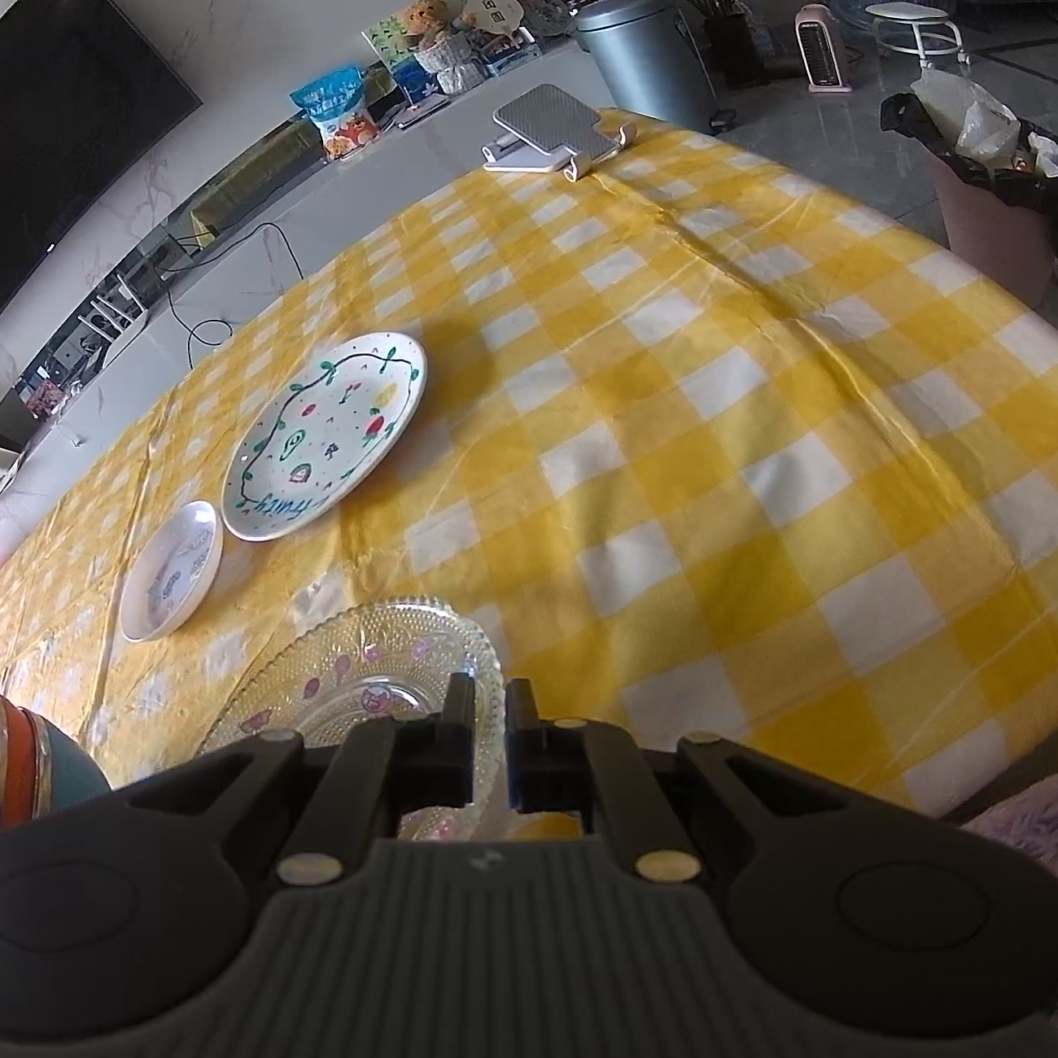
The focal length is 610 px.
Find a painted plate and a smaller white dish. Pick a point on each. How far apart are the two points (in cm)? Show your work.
Painted plate: pixel (344, 409), depth ≈ 33.4 cm
Smaller white dish: pixel (172, 574), depth ≈ 34.5 cm
Difference across the image ≈ 14.9 cm
Depth difference = 34.5 - 33.4 = 1.1 cm
Straight-line distance = √(difference across the image² + depth difference²) = √(14.9² + 1.1²) = 14.9 cm
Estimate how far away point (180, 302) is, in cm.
138.0
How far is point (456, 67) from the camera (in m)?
1.21
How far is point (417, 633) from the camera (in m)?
0.17
